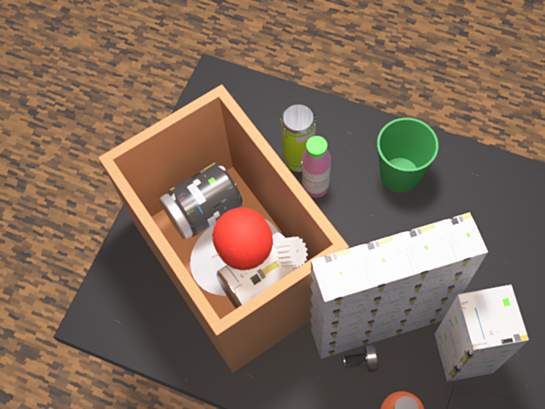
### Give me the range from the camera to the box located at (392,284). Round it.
about 35 in

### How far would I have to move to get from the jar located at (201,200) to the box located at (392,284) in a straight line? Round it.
about 14 in

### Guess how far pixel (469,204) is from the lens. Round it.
about 48 in

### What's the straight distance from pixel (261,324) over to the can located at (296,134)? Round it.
about 12 in

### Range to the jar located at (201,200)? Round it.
about 44 in

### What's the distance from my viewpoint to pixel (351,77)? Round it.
about 93 in

